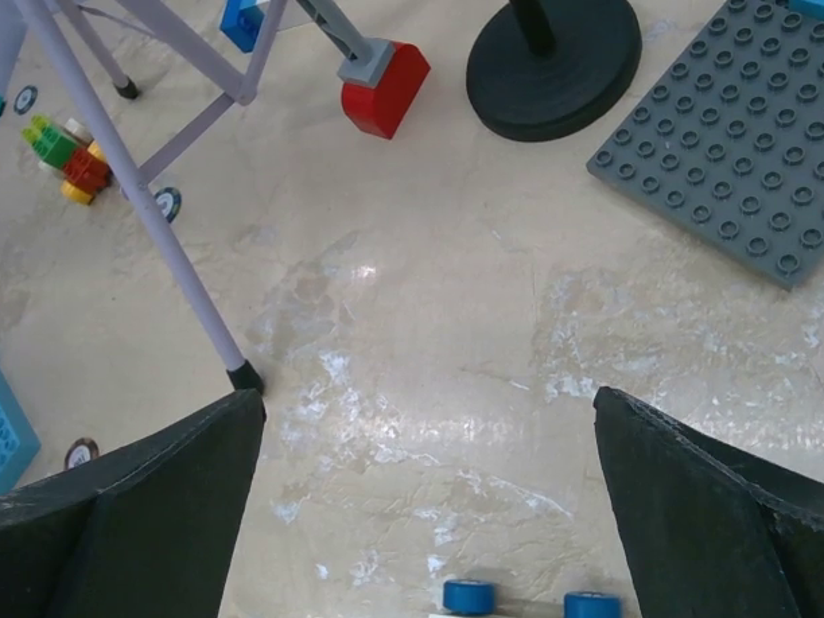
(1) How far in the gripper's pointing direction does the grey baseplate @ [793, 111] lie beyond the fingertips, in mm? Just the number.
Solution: 198
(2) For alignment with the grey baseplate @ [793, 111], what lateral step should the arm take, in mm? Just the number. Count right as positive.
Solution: 186
